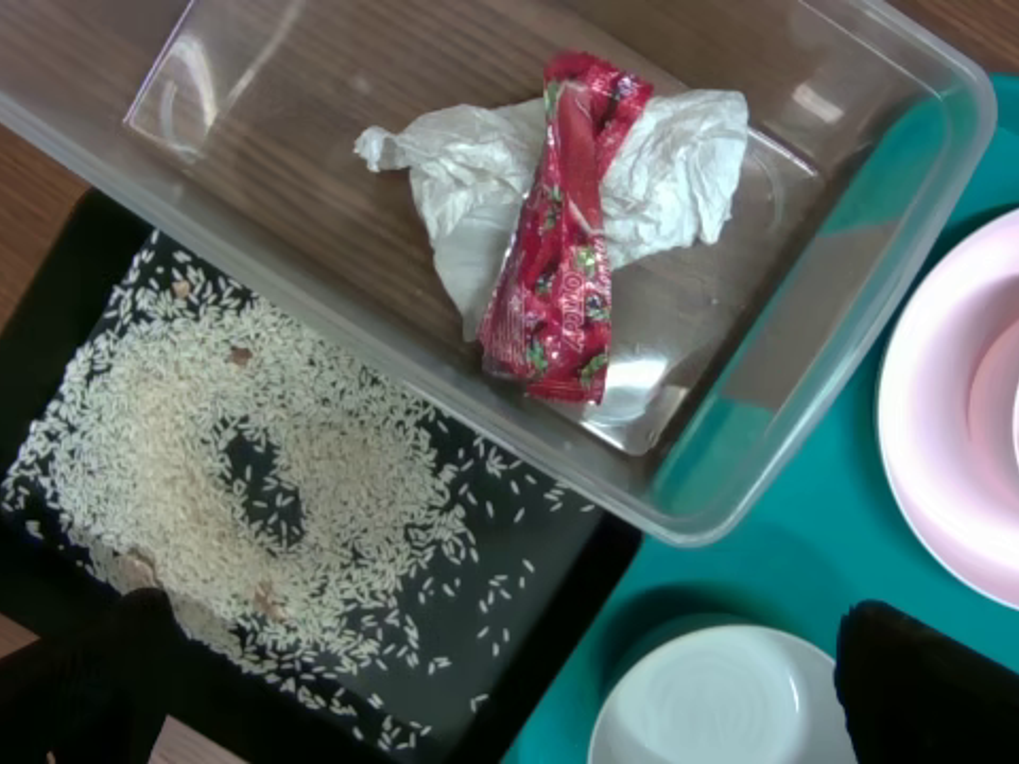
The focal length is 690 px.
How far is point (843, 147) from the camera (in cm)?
31.7
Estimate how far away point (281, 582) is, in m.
0.322
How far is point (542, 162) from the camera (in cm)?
25.8
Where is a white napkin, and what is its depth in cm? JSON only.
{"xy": [470, 149], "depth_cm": 26.0}
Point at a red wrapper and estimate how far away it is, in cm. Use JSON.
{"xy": [544, 336], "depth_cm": 27.0}
